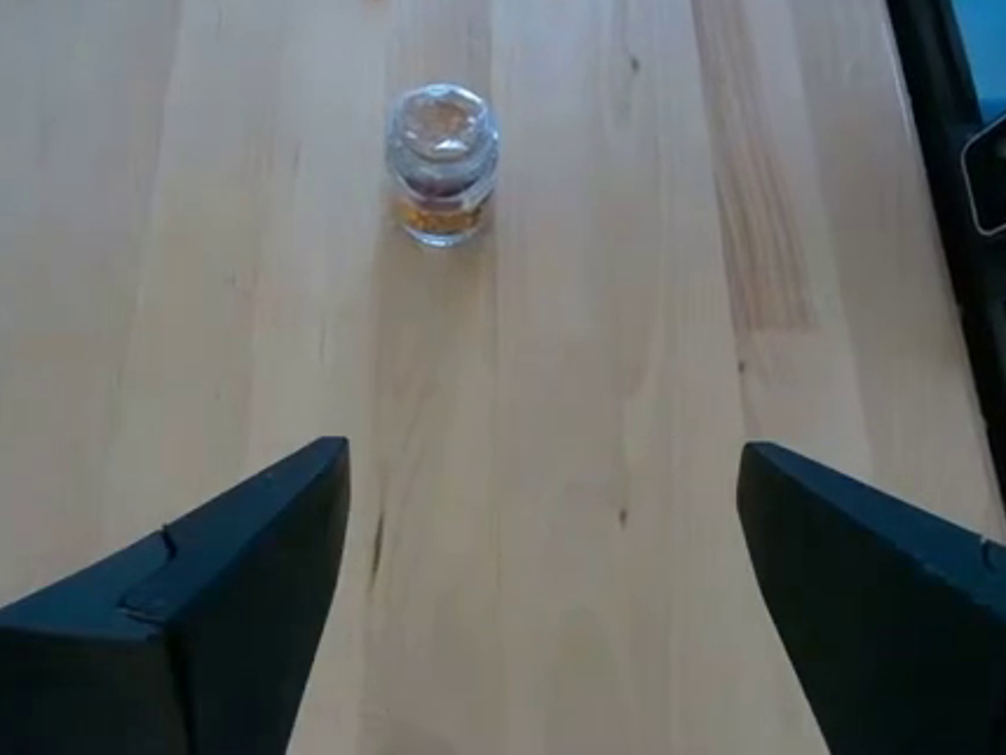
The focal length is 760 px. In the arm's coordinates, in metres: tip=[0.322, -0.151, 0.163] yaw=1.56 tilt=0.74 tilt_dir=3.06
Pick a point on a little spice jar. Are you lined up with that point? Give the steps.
Little spice jar: pixel (442, 130)
Going straight down, the gripper lands at: (473, 578)
Gap right in the image ≈ -0.014 m
Gap up in the image ≈ 0.143 m
Image right, in the arm's axes = (cos(yaw), sin(yaw)) = (cos(1.56), sin(1.56)) = (0.011, 1.000)
Image up, in the arm's axes = (-sin(yaw), cos(yaw)) = (-1.000, 0.011)
Move = gap right × image right + gap up × image up = -0.014 × (0.011, 1.000) + 0.143 × (-1.000, 0.011) = (-0.143, -0.012) m
New position = tip + move = (0.322, -0.151) + (-0.143, -0.012) = (0.179, -0.163) m
Distance to move = √((-0.143)² + (-0.012)²) = 0.144 m
Lined up (within 0.02 m)? 0.144 ≥ 0.02, so no
